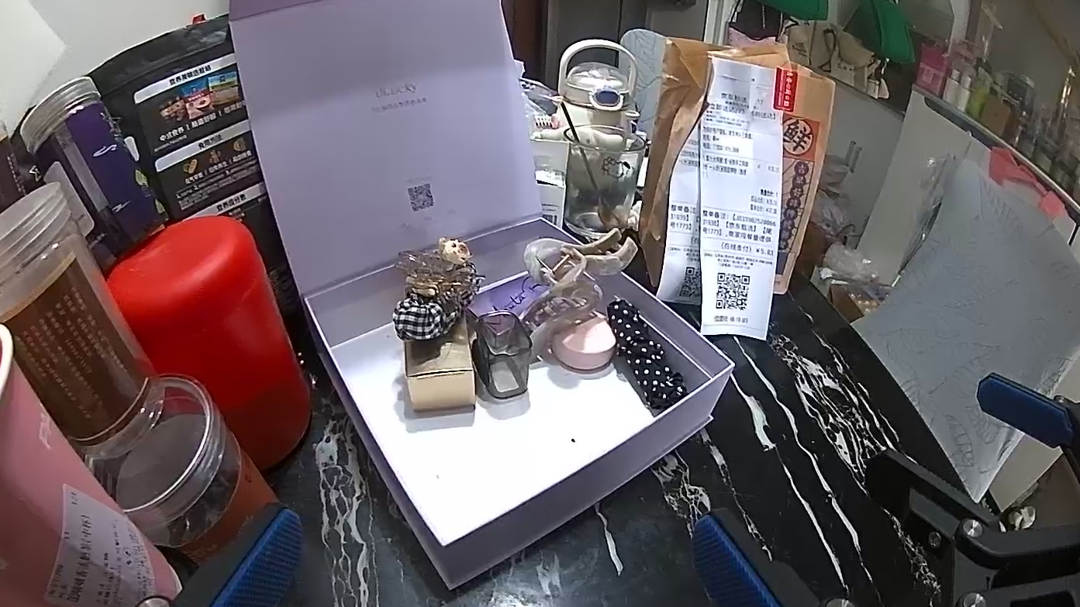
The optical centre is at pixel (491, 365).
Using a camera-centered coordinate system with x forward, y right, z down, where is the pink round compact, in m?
(0.344, 0.069, -0.019)
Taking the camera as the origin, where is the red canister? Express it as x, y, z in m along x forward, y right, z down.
(0.198, -0.145, -0.037)
